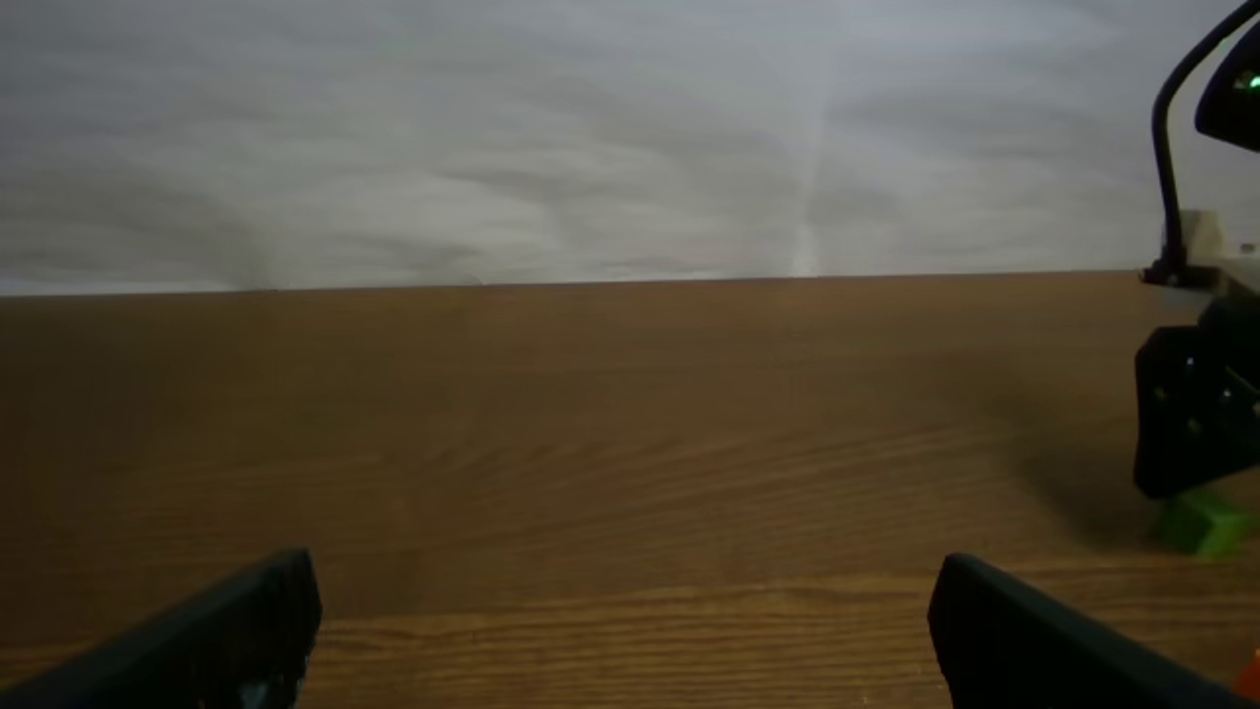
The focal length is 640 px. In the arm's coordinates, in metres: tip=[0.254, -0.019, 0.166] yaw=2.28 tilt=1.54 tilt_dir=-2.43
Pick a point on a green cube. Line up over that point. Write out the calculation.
Green cube: at (1203, 520)
Where the gripper would land: below the picture
Offset right in the picture ≈ 0.301 m
Offset up in the picture ≈ 0.205 m
Picture right, in the arm's axes = (cos(yaw), sin(yaw)) = (cos(2.28), sin(2.28)) = (-0.651, 0.759)
Picture up, in the arm's axes = (-sin(yaw), cos(yaw)) = (-0.759, -0.651)
Move = offset right · picture right + offset up · picture up = 0.301 · (-0.651, 0.759) + 0.205 · (-0.759, -0.651) = (-0.352, 0.095) m
Target = tip + move = (0.254, -0.019) + (-0.352, 0.095) = (-0.098, 0.076) m
Length of the move = √((-0.352)² + 0.095²) = 0.365 m
Lined up already (within 0.02 m)? 0.365 ≥ 0.02, so no
